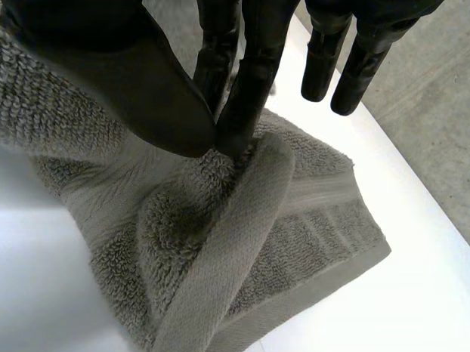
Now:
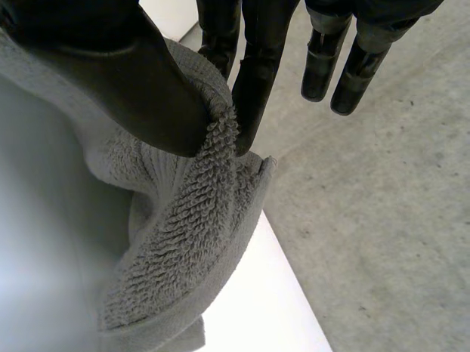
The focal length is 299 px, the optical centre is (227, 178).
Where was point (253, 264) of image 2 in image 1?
[420, 233]
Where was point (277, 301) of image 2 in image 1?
[463, 281]
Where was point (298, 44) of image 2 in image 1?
out of view
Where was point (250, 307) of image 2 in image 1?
[439, 295]
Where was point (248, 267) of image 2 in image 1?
[416, 237]
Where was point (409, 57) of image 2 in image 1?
out of view
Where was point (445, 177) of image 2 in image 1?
out of view
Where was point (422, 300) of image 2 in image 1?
out of view
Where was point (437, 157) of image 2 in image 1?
out of view
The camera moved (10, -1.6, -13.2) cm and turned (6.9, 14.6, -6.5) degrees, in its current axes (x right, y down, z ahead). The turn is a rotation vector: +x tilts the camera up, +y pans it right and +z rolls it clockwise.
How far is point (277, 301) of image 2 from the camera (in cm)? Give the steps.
Match in image 1: (463, 281)
Lens distortion: small
Without the rotation = (463, 281) rotated by (-6.9, -14.6, 6.5) degrees = (353, 325)
Parallax in x = 353 - 277 = 76 px
Pixels from centre = 353 - 227 = 126 px
Depth = (focal length · move right - pixels from centre · move ahead) / parallax = (299 · 10 - 126 · (-13.2)) / 76 = (2990 - (-1663.2)) / 76 = 4653.2 / 76 = 61.2 cm
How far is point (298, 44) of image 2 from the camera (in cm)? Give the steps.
Match in image 1: out of view, so can't triangulate
Depth ≈ 81.4 cm
